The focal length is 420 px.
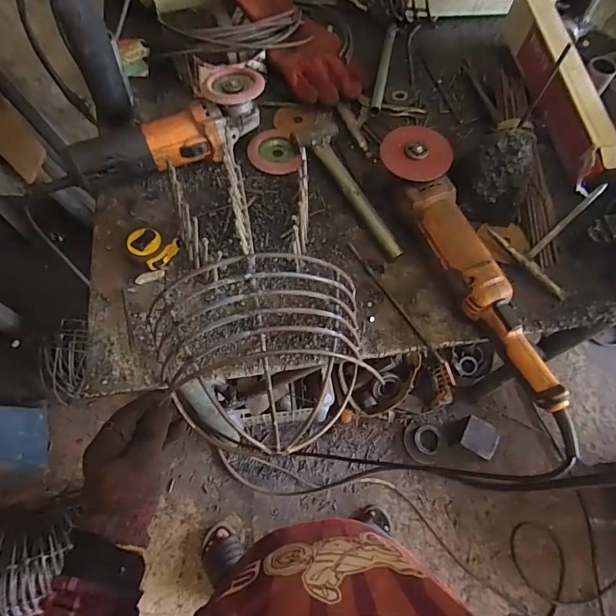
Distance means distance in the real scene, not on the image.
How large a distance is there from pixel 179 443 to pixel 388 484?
0.65 meters

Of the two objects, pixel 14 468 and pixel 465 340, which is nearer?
pixel 465 340

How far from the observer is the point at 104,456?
0.40m

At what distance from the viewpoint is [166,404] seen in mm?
435

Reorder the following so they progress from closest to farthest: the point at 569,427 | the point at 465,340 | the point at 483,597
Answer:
the point at 569,427, the point at 465,340, the point at 483,597

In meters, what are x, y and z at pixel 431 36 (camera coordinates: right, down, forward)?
(0.223, -0.492, 0.755)

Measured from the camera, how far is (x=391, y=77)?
2.289 ft

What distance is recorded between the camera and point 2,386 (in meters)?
1.37

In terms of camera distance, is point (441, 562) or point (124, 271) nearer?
point (124, 271)

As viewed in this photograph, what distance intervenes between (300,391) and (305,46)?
857mm

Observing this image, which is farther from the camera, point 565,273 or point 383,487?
point 383,487

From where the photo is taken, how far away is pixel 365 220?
0.57 metres

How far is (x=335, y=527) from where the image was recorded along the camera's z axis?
0.39 m

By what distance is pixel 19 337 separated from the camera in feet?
4.53

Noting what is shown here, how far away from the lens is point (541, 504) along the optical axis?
1.23 metres

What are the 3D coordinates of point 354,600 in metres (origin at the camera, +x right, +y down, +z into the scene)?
(0.032, 0.203, 0.290)

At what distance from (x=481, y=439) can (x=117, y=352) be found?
3.599ft

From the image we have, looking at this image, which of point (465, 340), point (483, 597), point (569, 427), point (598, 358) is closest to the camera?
point (569, 427)

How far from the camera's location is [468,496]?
1248mm

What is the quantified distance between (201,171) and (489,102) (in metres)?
0.47

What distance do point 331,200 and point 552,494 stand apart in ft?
3.85

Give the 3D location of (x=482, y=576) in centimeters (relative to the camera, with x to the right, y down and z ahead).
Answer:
(49.1, 75.5, 117.4)

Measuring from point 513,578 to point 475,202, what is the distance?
44.95 inches
